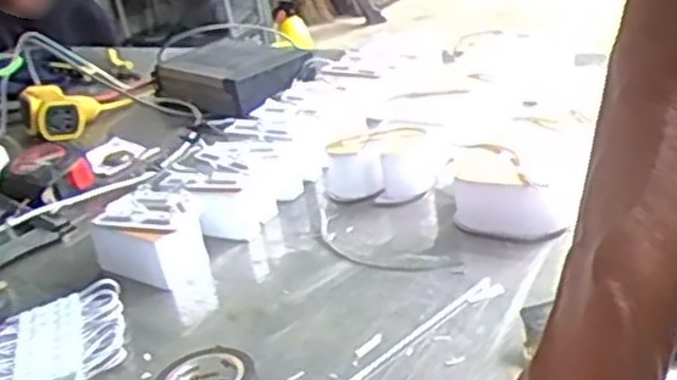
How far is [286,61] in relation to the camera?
980mm

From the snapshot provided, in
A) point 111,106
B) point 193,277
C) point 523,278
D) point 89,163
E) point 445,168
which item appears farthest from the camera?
point 111,106

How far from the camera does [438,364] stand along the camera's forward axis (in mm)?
506

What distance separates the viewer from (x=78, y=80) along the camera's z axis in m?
1.16

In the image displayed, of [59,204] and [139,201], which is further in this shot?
[59,204]

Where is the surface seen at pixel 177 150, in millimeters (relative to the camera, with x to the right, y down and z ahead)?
(-160, -39, 857)

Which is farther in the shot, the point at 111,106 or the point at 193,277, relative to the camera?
the point at 111,106

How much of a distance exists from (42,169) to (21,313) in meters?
0.21

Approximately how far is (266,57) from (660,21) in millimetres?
704

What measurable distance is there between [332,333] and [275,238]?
15.8 cm

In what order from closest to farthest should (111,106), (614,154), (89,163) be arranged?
(614,154)
(89,163)
(111,106)

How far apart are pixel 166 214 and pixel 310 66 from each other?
35.7 centimetres

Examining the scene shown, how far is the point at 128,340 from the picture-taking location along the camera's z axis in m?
0.57

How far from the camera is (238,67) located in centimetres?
97.8

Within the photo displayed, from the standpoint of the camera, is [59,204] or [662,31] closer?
[662,31]

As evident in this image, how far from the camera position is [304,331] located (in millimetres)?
560

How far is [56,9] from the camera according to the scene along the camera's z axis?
2785 millimetres

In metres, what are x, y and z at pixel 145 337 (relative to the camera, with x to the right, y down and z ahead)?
(-0.129, 0.099, 0.575)

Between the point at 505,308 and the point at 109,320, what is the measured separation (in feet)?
0.88

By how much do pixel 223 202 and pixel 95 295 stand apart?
12.2 cm

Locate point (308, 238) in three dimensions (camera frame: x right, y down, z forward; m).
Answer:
(-0.024, 0.038, 0.685)

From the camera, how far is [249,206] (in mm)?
700

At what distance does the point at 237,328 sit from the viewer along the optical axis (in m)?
0.58
